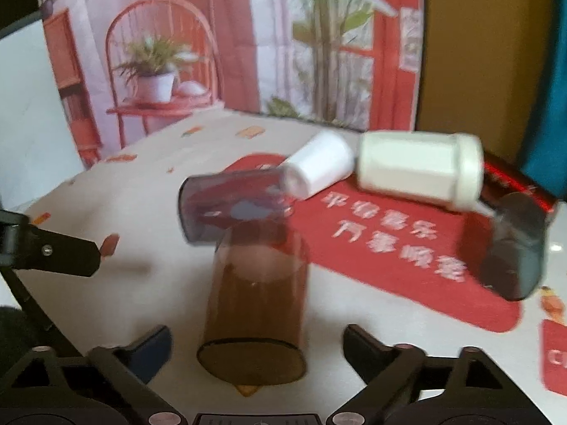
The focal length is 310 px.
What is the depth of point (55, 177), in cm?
154.2
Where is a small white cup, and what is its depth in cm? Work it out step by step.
Location: (326, 160)
Endpoints: (303, 146), (329, 186)
Span in the image = √((329 − 303)² + (186 − 146)²) = 48 px
Physical span ≈ 5.3 cm
Distance from the camera = focal length × physical span ÷ span in the image = 310 × 5.3 ÷ 48 = 34.2 cm
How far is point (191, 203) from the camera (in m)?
0.26
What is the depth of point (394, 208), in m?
0.33
